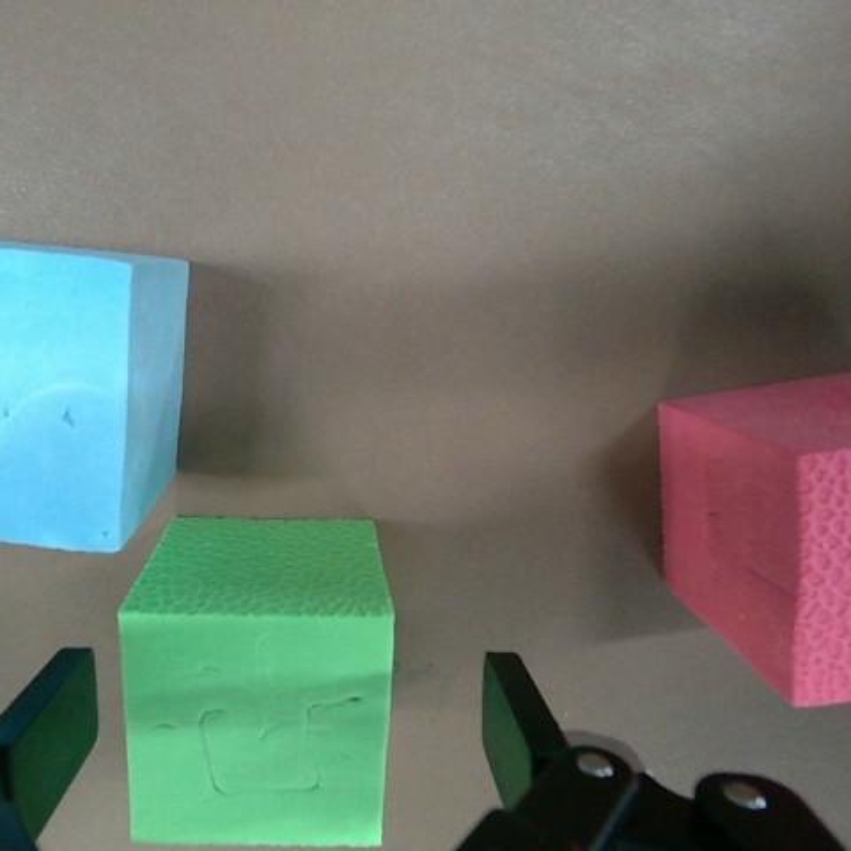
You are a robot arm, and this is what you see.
Gripper needs to go left or right to reach the blue block at column 4, row 373? Reply in plain English. -> Hmm, left.
Gripper needs to go left or right to reach the red block at column 777, row 470? Reply in plain English. -> Hmm, right.
What translation, sideways and vertical only, points the jaws at the green cube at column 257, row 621? Reply in plain English. -> Shift 0.6 cm to the left and 2.2 cm up.
